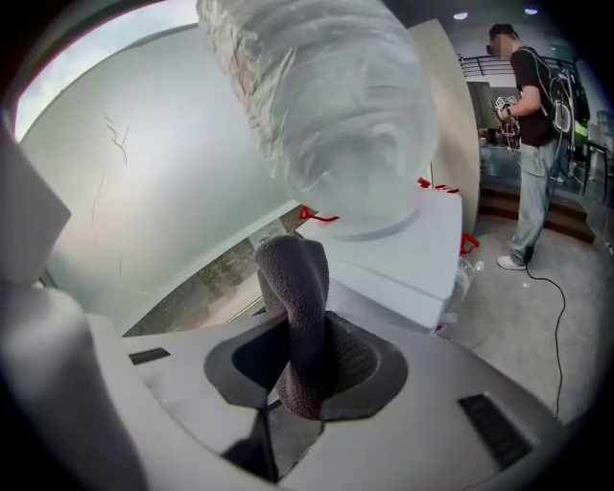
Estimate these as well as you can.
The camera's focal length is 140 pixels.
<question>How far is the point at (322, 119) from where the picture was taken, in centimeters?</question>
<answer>Roughly 10.5 cm from the viewpoint.</answer>
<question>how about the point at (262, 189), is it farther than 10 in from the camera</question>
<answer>Yes</answer>
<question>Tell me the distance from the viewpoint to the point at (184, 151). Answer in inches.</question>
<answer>It's about 16.7 in away.</answer>
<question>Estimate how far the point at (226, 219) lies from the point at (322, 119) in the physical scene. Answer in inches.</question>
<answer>Best guess: 24.7 in.</answer>
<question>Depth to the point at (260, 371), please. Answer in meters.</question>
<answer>0.065 m or so.</answer>
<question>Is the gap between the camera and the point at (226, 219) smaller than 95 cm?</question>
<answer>Yes</answer>
